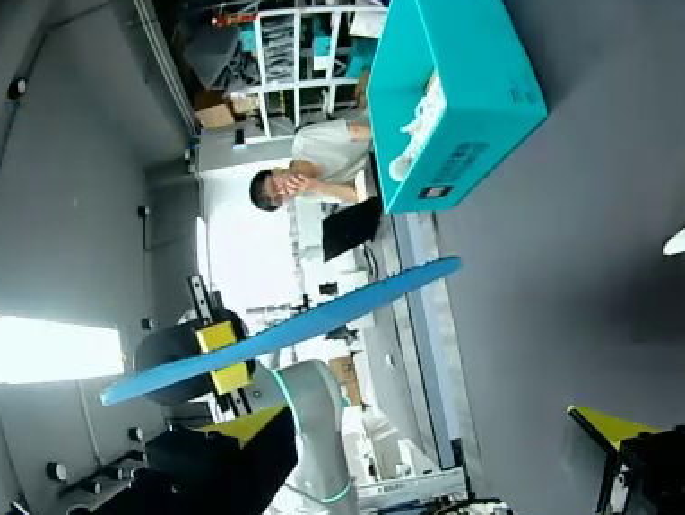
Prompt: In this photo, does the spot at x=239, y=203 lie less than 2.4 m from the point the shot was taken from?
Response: No

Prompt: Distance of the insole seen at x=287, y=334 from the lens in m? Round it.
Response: It's about 0.2 m away.

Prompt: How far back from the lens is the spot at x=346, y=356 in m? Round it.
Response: I'd estimate 4.4 m.

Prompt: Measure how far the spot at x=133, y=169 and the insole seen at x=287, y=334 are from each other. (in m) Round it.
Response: About 5.4 m, straight-line.

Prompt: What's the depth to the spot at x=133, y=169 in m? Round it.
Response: Looks like 4.5 m.

